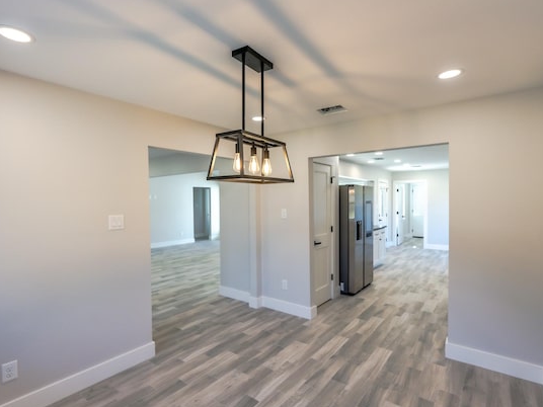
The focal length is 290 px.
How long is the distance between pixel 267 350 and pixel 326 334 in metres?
0.76

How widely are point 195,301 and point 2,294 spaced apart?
272 cm

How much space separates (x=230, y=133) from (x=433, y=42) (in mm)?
1316

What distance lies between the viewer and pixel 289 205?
3.93 metres

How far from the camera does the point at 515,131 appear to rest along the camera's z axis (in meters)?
2.49

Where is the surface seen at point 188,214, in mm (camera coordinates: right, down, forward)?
(-3002, 392, 10531)

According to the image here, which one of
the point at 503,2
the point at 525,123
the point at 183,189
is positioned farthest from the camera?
the point at 183,189

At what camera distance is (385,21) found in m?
1.52

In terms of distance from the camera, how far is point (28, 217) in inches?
85.1

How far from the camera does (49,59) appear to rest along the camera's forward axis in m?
1.91

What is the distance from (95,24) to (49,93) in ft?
3.58

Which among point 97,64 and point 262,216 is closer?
point 97,64

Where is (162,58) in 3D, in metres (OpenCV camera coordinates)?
(-0.71, -0.95, 1.91)

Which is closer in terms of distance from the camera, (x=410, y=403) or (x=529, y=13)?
(x=529, y=13)

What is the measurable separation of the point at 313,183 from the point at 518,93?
2249 mm

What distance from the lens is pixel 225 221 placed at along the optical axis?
464 cm

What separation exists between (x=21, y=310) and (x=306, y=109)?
2946mm

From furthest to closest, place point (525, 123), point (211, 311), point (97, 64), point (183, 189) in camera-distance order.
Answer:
point (183, 189) → point (211, 311) → point (525, 123) → point (97, 64)

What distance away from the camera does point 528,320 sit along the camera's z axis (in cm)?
245

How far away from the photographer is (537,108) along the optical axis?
2.41m

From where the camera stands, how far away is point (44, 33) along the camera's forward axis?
1.62m

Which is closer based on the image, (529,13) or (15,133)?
(529,13)

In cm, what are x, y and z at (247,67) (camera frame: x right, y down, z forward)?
(-17, -95, 203)
